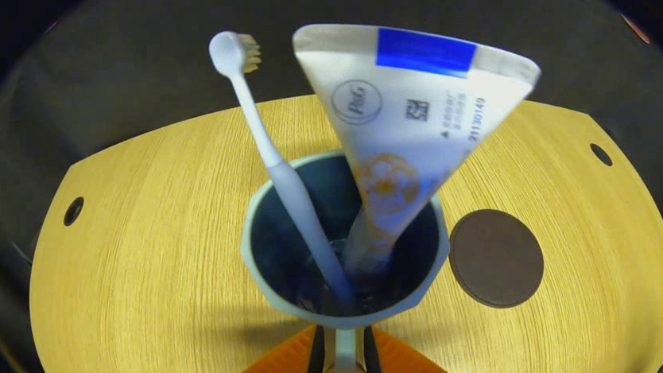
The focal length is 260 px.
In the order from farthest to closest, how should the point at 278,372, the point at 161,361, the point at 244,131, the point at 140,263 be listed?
the point at 244,131, the point at 140,263, the point at 161,361, the point at 278,372

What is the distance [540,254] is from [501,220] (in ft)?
0.185

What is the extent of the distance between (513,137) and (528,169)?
0.200ft

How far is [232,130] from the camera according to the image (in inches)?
11.57

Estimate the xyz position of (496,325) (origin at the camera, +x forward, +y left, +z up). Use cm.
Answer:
(13.7, -12.9, -11.6)

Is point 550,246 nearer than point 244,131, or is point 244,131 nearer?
point 550,246

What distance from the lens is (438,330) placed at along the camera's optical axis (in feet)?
0.470

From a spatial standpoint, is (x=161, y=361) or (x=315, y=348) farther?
(x=161, y=361)

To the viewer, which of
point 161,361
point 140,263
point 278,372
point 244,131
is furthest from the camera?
point 244,131

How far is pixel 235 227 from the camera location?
0.208 m

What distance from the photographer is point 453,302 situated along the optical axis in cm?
15.5

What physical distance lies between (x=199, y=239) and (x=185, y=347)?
0.111m

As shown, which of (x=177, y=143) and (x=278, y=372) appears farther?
(x=177, y=143)

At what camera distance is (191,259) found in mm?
192

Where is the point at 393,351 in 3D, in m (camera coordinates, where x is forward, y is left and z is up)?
(0.085, -0.027, -0.079)

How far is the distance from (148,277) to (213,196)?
0.374 feet

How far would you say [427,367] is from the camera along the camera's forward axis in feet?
0.222

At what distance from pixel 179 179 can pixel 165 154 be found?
6.9cm

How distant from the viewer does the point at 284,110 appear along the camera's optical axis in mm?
308

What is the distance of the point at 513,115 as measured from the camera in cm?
28.9

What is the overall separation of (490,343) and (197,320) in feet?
0.774

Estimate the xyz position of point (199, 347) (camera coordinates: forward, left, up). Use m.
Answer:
(0.144, 0.109, -0.140)

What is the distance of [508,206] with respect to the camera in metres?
0.201
